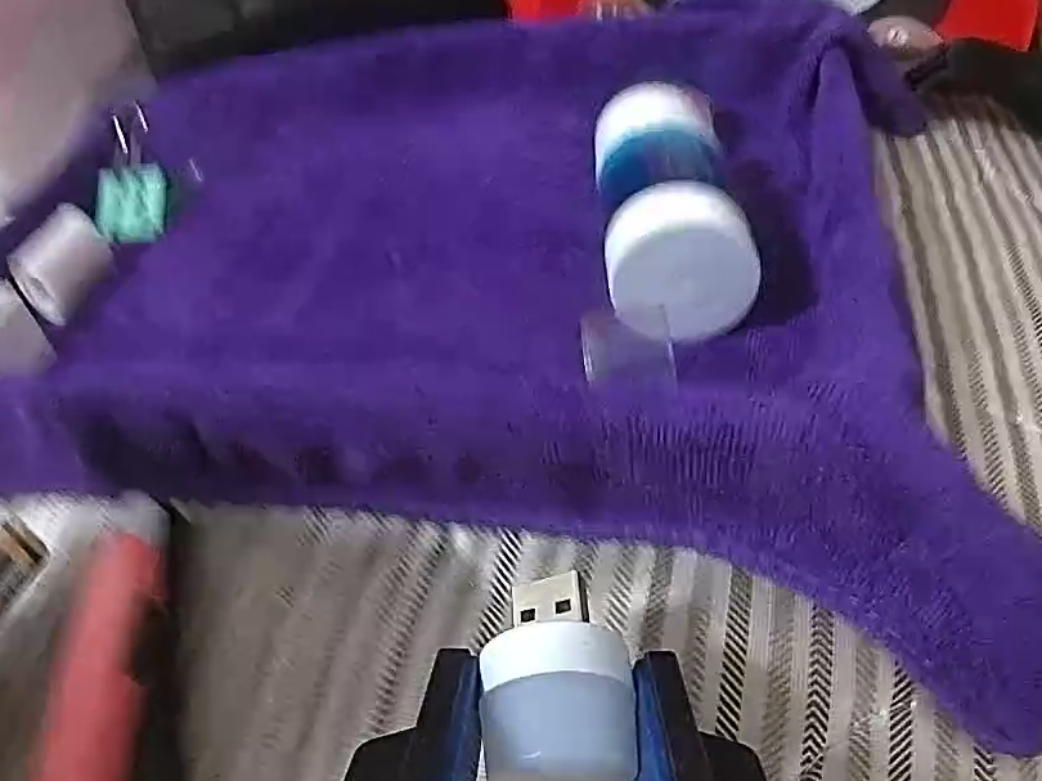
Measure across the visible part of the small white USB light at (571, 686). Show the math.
True size ≈ 2.1 cm
Edge pixels: (481, 692), (633, 683)
Size in the image = √((633 − 481)² + (692 − 683)²) = 152 px
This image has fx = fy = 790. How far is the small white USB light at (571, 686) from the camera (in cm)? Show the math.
Depth = focal length × true size / size in the image = 790 × 2.1 / 152 = 10.9 cm
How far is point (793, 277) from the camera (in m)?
0.20
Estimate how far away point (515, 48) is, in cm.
27.7
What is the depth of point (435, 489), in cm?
16.0
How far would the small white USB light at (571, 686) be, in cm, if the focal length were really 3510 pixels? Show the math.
Depth = focal length × true size / size in the image = 3510 × 2.1 / 152 = 48.5 cm
